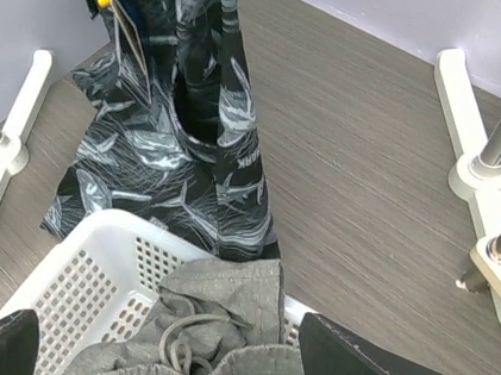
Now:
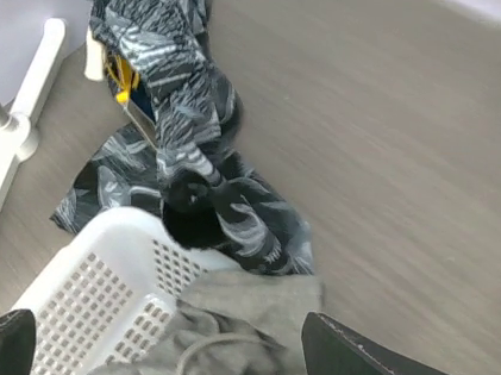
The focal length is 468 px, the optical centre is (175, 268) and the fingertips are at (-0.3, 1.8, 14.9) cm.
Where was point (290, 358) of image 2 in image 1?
[256, 335]
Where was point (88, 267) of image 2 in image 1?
[79, 262]
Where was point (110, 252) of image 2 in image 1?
[97, 250]
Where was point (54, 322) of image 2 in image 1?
[48, 311]
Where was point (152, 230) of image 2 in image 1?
[136, 228]
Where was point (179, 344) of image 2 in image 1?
[160, 326]
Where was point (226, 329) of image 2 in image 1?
[201, 311]
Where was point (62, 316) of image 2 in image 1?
[55, 306]
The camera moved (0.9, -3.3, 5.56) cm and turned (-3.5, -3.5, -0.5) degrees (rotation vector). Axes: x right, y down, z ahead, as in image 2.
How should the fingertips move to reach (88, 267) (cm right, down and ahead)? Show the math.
In image 1: (79, 262)
Lens distortion: small
Without the rotation = (79, 262) rotated by (3.5, 3.5, 0.5) degrees = (108, 233)
Parallax in y = 233 − 267 = -34 px
Pixels from centre = 233 − 268 = -35 px
Depth = (focal length × move down − pixels from centre × move ahead) / parallax = (468 × (-3.3) − (-35) × 5.56) / (-34) = (-1544.4 − (-194.6)) / (-34) = -1349.8 / (-34) = 39.7 cm
Right of the camera = (x − centre x) × depth / focal length = (88 − 175) × 39.7 / 468 = -7.4 cm
Down from the camera = (y − centre y) × depth / focal length = (267 − 268) × 39.7 / 468 = -0.1 cm
Offset = (right, down, depth) − fingertips = (-7.4, -0.1, 39.7) − (-0.3, 1.8, 14.9) = (-7.1, -1.9, 24.8) cm
Between the fingers? no
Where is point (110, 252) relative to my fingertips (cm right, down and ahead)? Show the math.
In image 1: (97, 250)
Lens distortion: small
Without the rotation = (97, 250) rotated by (3.5, 3.5, 0.5) degrees = (126, 221)
Parallax in y = 221 − 252 = -31 px
Pixels from centre = 221 − 268 = -47 px
Depth = (focal length × move down − pixels from centre × move ahead) / parallax = (468 × (-3.3) − (-47) × 5.56) / (-31) = (-1544.4 − (-261.32)) / (-31) = -1283.08 / (-31) = 41.4 cm
Right of the camera = (x − centre x) × depth / focal length = (110 − 175) × 41.4 / 468 = -5.8 cm
Down from the camera = (y − centre y) × depth / focal length = (252 − 268) × 41.4 / 468 = -1.4 cm
Offset = (right, down, depth) − fingertips = (-5.8, -1.4, 41.4) − (-0.3, 1.8, 14.9) = (-5.5, -3.2, 26.5) cm
Between the fingers? no
